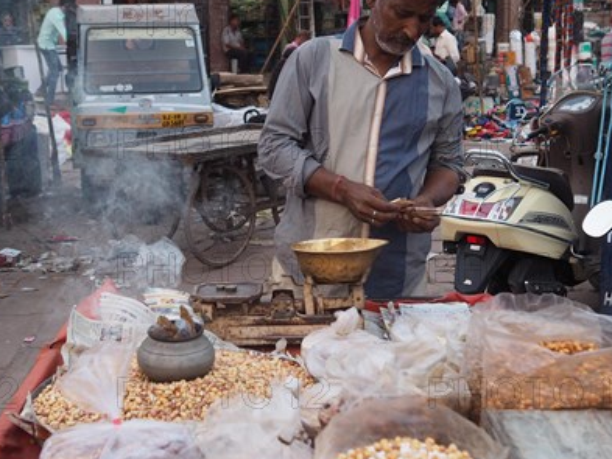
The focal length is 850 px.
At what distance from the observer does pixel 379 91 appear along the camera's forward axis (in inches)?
106

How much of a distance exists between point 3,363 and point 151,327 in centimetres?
360

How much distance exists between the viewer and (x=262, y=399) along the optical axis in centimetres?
196

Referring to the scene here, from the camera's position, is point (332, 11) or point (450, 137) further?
point (332, 11)

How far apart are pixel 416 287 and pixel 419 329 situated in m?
0.69

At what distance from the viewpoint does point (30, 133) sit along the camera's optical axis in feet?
32.1

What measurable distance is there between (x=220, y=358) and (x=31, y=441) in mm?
510

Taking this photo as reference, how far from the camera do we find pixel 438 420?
162cm

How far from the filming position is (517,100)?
56.2ft

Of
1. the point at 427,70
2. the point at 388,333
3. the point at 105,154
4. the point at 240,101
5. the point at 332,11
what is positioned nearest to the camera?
the point at 388,333

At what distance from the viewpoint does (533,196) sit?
505 cm

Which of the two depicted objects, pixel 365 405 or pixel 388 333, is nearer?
pixel 365 405

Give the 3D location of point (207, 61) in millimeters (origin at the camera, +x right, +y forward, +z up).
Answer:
(-1774, 15330, 3040)

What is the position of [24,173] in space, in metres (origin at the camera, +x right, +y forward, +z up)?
(-3.29, 9.82, 0.65)

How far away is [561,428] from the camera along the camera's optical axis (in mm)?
1617

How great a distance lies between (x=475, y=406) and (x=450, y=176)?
110cm

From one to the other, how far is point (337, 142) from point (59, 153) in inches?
425

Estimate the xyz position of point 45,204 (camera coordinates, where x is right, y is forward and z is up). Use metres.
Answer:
(-3.08, 9.98, 0.30)

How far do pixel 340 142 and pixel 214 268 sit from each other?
4.92m

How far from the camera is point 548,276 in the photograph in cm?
513

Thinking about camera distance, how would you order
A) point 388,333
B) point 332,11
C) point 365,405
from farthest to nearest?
point 332,11, point 388,333, point 365,405

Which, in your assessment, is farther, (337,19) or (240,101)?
(337,19)

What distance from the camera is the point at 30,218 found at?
9422 millimetres
